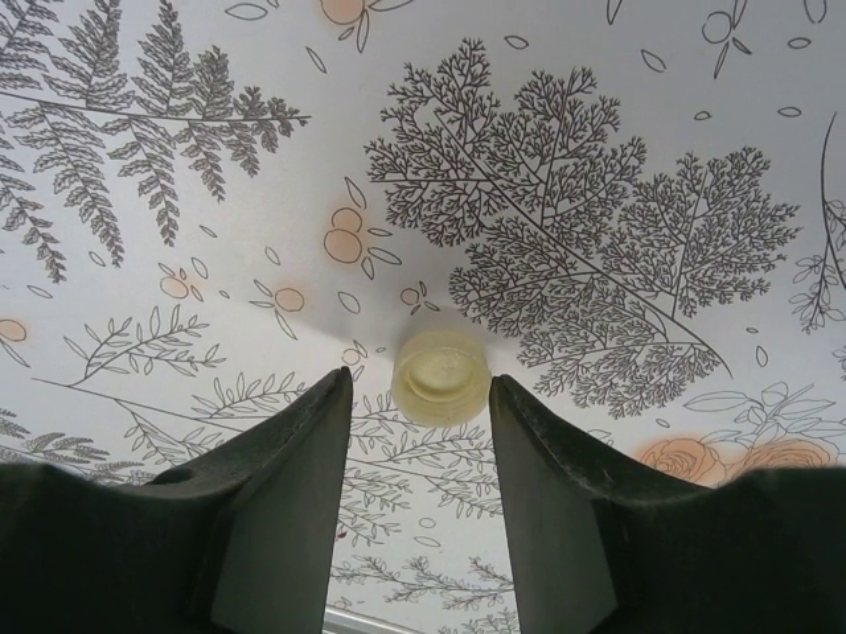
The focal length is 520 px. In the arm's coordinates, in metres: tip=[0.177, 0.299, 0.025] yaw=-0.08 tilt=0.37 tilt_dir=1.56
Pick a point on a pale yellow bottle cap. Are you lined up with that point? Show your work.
Pale yellow bottle cap: at (442, 377)
Going straight down, the gripper lands at: (420, 363)
Error right in the image ≈ 0.007 m
Error up in the image ≈ -0.004 m
Image right, in the arm's axes = (cos(yaw), sin(yaw)) = (cos(-0.08), sin(-0.08)) = (0.997, -0.080)
Image up, in the arm's axes = (-sin(yaw), cos(yaw)) = (0.080, 0.997)
Move = error right * image right + error up * image up = 0.007 * (0.997, -0.080) + (-0.004) * (0.080, 0.997) = (0.007, -0.005) m
Goal = tip + move = (0.177, 0.299) + (0.007, -0.005) = (0.184, 0.294) m
Distance to move = sqrt(0.007^2 + (-0.005)^2) = 0.009 m
Lined up (within 0.02 m)? 0.009 < 0.02, so yes
